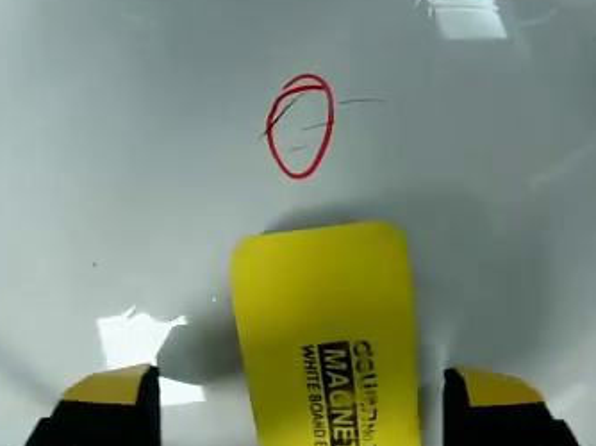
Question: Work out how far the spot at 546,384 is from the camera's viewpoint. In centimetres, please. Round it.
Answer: 12 centimetres.

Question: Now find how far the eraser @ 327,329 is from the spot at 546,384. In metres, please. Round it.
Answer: 0.11 metres.

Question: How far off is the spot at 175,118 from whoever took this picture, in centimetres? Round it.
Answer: 13 centimetres.

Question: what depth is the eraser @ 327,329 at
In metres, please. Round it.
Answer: 0.10 metres.

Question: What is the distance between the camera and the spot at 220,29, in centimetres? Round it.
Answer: 13 centimetres.

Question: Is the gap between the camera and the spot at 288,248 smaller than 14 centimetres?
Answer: Yes.

